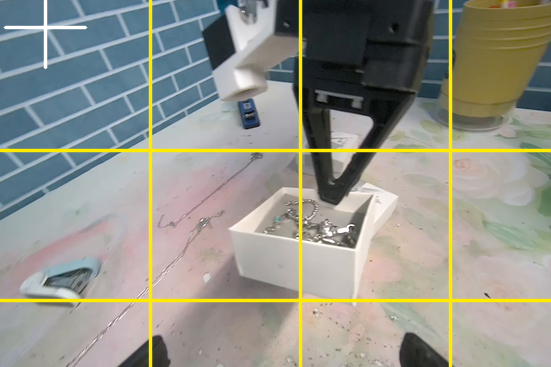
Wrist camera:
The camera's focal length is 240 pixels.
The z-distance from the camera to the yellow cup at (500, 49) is 32.0 cm.
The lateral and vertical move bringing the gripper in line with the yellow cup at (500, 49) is 29.4 cm right and 11.6 cm up.
